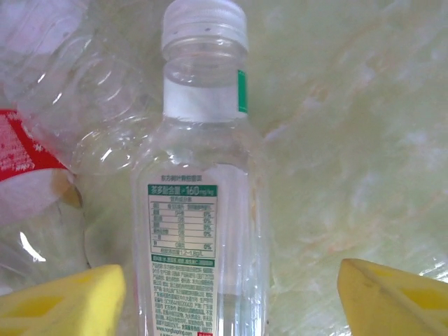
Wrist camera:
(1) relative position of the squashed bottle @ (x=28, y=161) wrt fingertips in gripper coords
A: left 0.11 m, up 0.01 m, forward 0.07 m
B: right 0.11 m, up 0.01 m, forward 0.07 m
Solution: A
